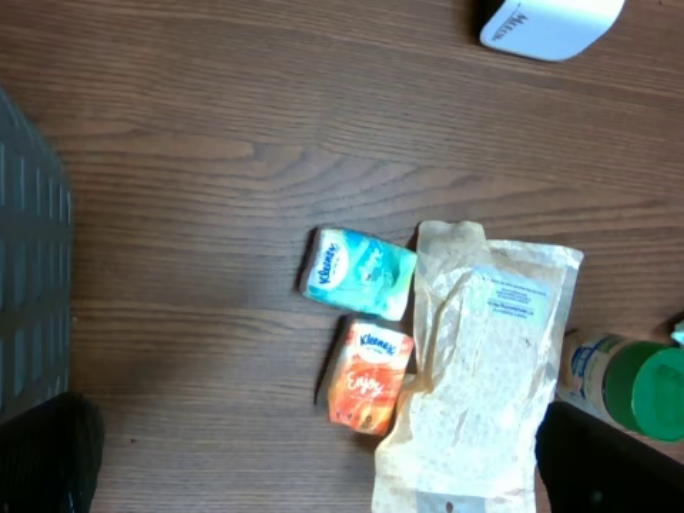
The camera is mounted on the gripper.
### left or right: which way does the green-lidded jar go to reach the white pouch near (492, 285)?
Left.

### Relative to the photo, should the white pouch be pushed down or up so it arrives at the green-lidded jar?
Down.

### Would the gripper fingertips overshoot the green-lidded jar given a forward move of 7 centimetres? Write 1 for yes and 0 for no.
0

